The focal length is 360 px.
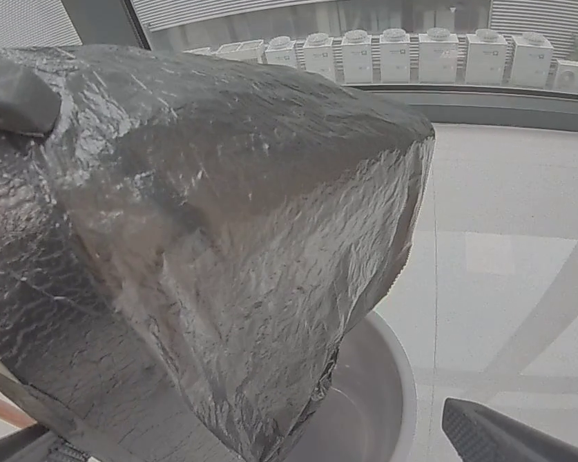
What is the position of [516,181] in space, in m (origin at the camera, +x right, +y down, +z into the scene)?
(0.473, -0.102, 0.673)

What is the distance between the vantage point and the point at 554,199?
24.60 inches

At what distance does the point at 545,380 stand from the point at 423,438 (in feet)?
0.659

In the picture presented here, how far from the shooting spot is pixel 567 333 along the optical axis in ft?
1.530

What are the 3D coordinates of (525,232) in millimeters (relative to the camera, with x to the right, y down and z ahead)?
(438, 2, 595)

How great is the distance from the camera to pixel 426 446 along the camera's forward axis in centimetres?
42.1

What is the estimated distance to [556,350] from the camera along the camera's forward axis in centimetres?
45.6

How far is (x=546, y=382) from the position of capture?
43.1 centimetres

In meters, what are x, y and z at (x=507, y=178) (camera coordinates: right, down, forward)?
(0.457, -0.109, 0.682)

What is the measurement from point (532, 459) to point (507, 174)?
775 mm

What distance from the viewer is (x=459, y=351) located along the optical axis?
0.494m

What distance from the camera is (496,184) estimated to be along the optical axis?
68.0 centimetres

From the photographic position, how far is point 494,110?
686 millimetres

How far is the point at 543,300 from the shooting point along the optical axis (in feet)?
1.677
